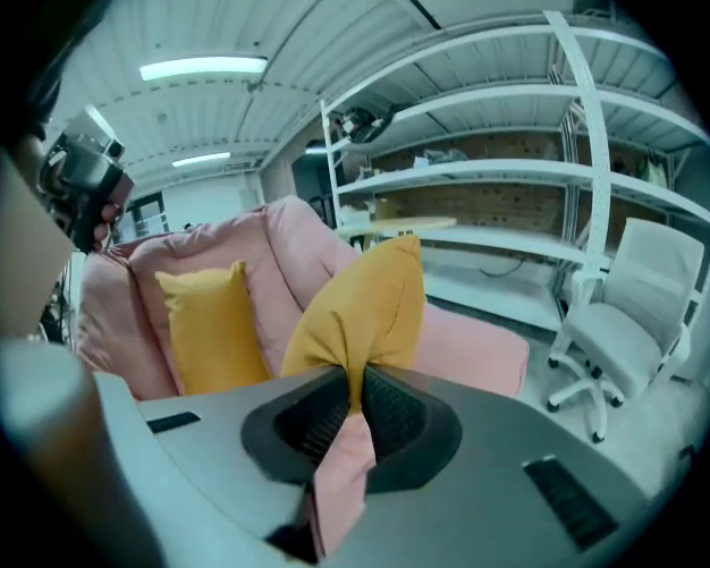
what is distance between the surface at (438, 272) and the surface at (254, 339)
[metres] Tell me briefly.
Somewhere around 1.63 m.

Are the camera and the surface at (254, 339) less than 0.16 m apart?
no

What's the distance from my viewpoint to the surface at (464, 340)? [metres] Tell me briefly.
Looks like 0.25 m.

Estimate depth: the surface at (278, 193). [metres] Tell me briefly.
Somewhere near 4.00 m.

Distance to the surface at (282, 150) exceeds distance to the surface at (438, 272) by how much? [metres] Answer in a sentence.
It's 1.63 m farther away.

Give me the range from the camera to the surface at (438, 294). [metres] Answer in a sentence.
Its depth is about 1.23 m.

Can you tell how far the surface at (288, 135) is from the camera? [metres] Tell me briefly.
2.68 m.

